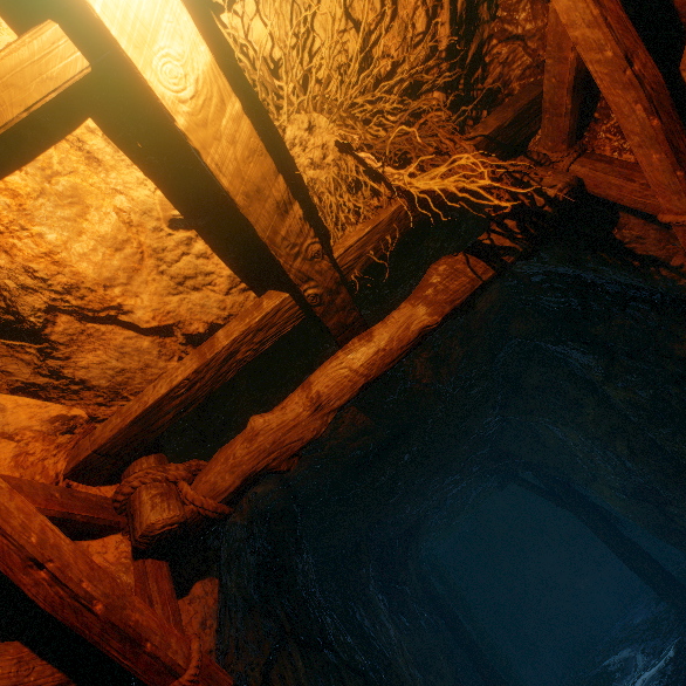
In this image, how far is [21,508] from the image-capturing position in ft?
5.95

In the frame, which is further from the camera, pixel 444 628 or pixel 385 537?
pixel 444 628

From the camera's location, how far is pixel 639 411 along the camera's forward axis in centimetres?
494

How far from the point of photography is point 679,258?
2.97 metres

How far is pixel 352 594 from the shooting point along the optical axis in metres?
6.57

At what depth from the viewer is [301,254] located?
223 centimetres

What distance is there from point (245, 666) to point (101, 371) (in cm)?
291

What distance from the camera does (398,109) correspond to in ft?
8.01

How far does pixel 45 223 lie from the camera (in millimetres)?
1927

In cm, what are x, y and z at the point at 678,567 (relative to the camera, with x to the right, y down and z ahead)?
(936, 624, 1025)

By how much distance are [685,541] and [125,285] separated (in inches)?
396

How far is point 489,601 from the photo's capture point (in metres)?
12.8

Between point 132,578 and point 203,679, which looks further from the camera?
point 132,578

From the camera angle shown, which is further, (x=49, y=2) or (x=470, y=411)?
(x=470, y=411)

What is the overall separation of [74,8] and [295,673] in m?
5.10

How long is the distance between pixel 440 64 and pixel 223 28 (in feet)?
4.97

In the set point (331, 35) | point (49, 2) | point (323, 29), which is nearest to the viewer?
point (49, 2)

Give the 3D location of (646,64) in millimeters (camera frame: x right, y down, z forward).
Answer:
(1585, -1450, 1889)

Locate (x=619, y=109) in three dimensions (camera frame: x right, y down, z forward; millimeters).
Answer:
(1546, -1304, 2028)

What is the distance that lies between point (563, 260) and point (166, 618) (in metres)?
4.30

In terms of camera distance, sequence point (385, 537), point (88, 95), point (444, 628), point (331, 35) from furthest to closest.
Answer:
1. point (444, 628)
2. point (385, 537)
3. point (331, 35)
4. point (88, 95)

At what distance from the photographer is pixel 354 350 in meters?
2.74

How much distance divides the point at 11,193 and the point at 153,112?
0.77 metres
